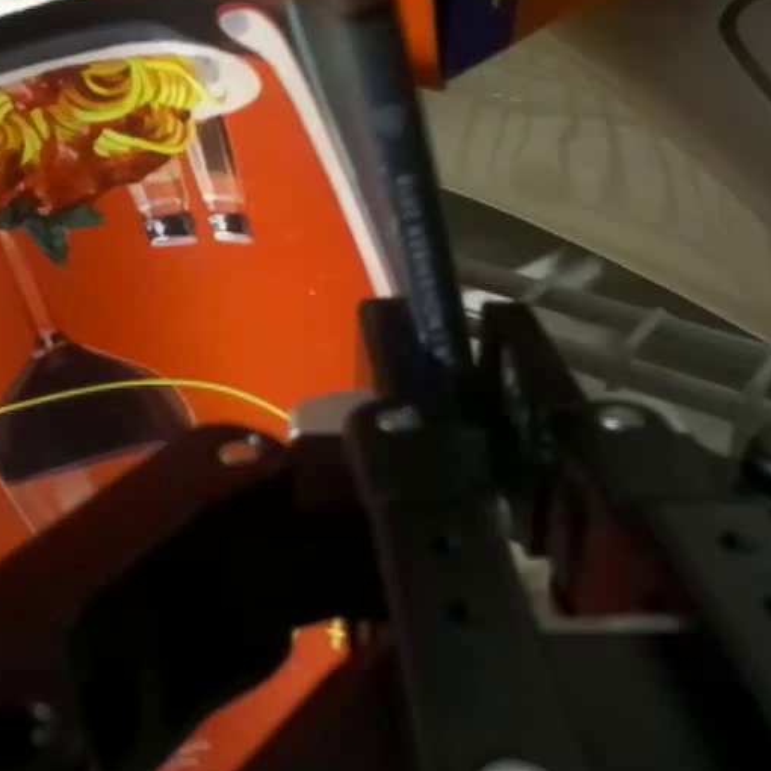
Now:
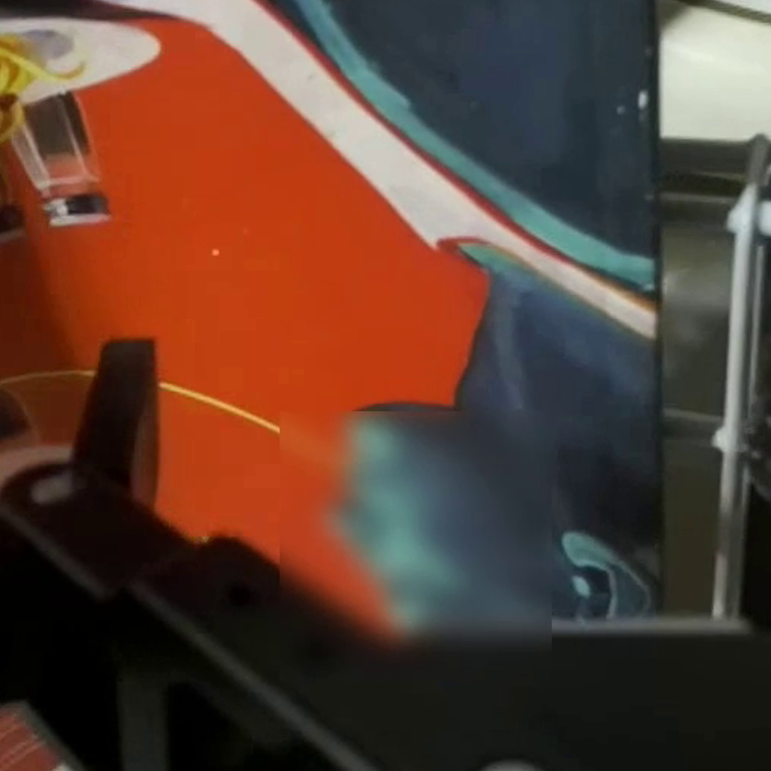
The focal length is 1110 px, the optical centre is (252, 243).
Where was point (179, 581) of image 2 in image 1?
on the gripper
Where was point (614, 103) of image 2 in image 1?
moved
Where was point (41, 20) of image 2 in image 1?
moved
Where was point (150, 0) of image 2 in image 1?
moved
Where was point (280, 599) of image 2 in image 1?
on the gripper
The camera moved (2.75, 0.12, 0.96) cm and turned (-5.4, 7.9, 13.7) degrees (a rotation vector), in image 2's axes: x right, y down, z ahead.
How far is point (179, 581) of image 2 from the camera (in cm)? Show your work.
Same point in image 1: it moves with the camera, so can't triangulate
Estimated depth ≈ 9.3 cm
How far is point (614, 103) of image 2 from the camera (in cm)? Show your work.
Same point in image 1: it moved, so can't triangulate
Estimated depth ≈ 15.6 cm
